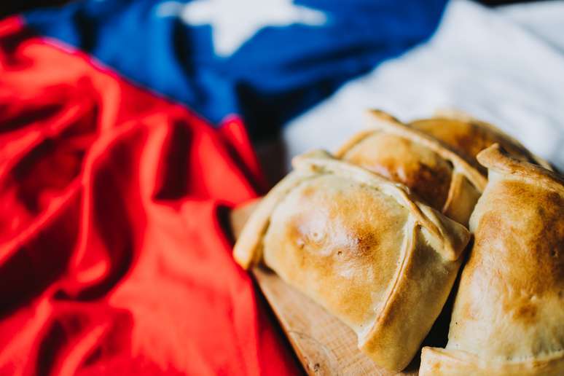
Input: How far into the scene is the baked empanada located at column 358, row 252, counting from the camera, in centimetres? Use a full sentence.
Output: From the viewpoint of this photo, the baked empanada located at column 358, row 252 is 34.8 centimetres away.
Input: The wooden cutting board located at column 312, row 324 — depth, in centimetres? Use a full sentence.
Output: The range from the camera to the wooden cutting board located at column 312, row 324 is 39.7 centimetres.
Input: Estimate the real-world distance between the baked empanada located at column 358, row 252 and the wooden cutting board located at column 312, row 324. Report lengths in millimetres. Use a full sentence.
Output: The wooden cutting board located at column 312, row 324 lies at a distance from the baked empanada located at column 358, row 252 of about 76 millimetres.
